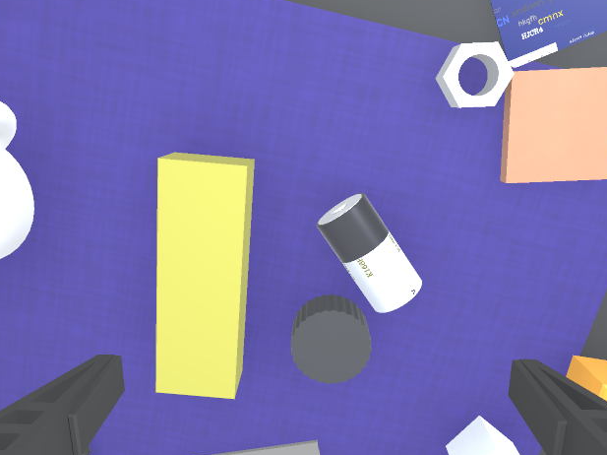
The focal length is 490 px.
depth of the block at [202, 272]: 0.215 m
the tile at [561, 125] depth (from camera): 0.215 m
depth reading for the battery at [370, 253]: 0.211 m
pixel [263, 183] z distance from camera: 0.231 m
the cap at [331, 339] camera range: 0.229 m
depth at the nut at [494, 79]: 0.209 m
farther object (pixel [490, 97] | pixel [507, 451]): Pixel [507, 451]
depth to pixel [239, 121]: 0.224 m
